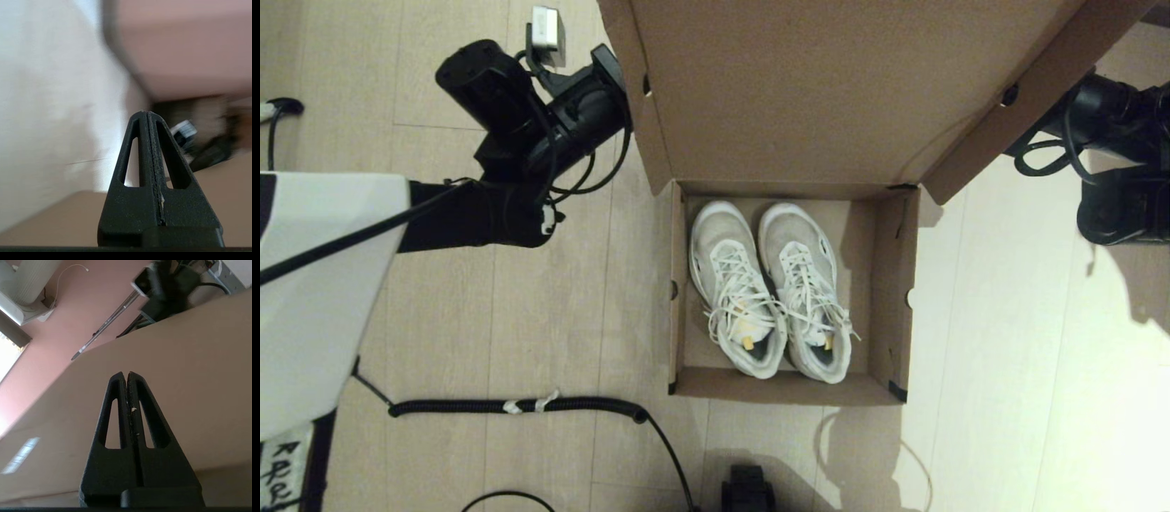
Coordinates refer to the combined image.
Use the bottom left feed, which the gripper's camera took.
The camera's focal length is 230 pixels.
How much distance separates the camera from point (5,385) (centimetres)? About 173.3 centimetres.
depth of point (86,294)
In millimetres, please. Close to 1384 millimetres.
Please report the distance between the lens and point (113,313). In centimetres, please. 142.7 centimetres.
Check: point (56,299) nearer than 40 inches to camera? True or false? false
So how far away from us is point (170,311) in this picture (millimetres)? Around 423 millimetres.
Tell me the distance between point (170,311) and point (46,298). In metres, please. 1.198 metres or so.
